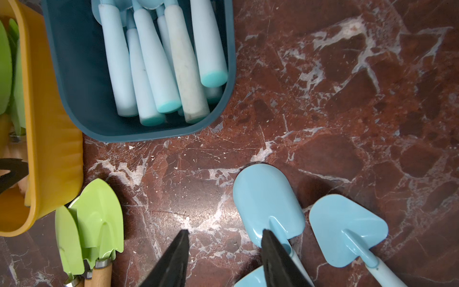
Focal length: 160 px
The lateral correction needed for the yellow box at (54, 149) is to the left.
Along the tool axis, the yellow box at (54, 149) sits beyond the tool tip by 103 millimetres.
